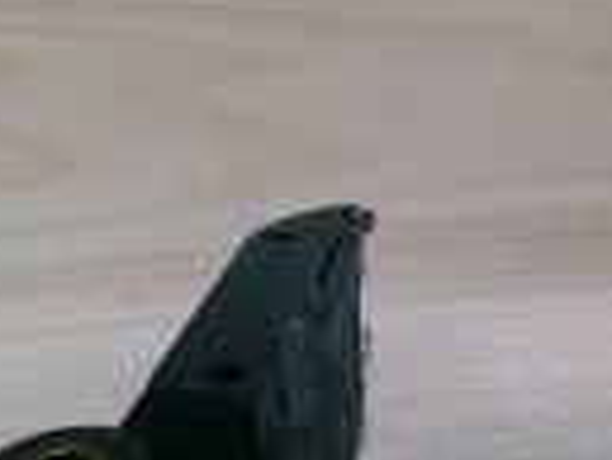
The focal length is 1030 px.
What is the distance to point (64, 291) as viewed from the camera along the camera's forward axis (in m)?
0.146

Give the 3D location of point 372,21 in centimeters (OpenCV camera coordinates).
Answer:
(1.2, -3.6, 18.1)

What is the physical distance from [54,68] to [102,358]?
0.179 ft

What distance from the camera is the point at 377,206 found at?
15.5 centimetres

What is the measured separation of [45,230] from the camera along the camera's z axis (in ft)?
0.499

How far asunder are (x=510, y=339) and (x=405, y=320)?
0.015 m

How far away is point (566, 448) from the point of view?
0.130 meters

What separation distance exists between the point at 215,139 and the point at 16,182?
28 millimetres

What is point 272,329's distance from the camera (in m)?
0.078

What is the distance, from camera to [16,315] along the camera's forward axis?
143 millimetres

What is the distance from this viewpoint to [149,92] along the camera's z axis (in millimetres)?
169

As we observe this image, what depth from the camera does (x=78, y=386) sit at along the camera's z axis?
13.7 centimetres

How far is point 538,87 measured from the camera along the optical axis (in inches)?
6.73

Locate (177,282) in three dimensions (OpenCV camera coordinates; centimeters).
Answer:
(-1.6, 0.7, 14.6)

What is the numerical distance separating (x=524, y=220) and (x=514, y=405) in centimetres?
3.2

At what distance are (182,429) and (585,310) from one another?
8.5 cm

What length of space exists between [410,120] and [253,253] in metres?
0.079

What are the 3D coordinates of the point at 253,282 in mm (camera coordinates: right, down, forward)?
(-4, 4, 87)
